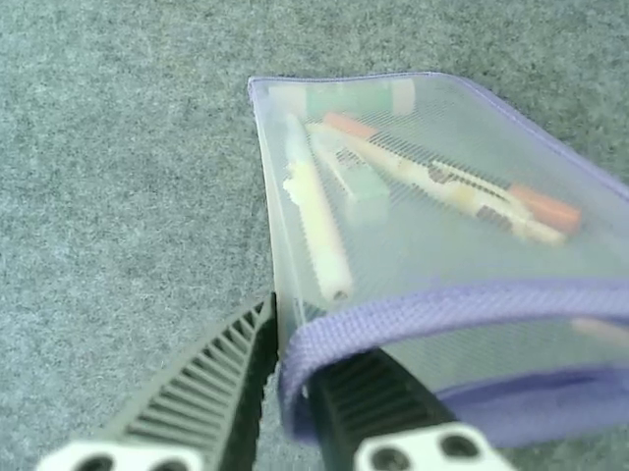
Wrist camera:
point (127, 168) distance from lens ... 0.270 metres
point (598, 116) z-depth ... 0.271 metres
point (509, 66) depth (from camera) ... 0.272 metres
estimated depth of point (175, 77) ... 0.272 metres
